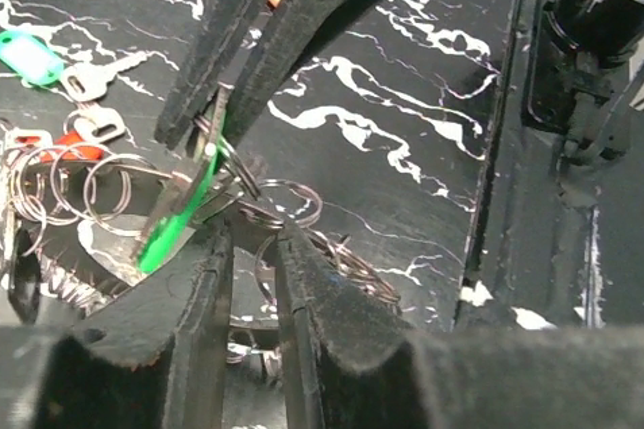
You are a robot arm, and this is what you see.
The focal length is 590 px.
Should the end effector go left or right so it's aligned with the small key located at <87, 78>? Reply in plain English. Measured against the claw, the small key located at <87, 78> lies left.
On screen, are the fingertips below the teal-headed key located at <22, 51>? Yes.
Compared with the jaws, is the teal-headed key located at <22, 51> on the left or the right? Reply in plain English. With respect to the fingers, the teal-headed key located at <22, 51> is located on the left.
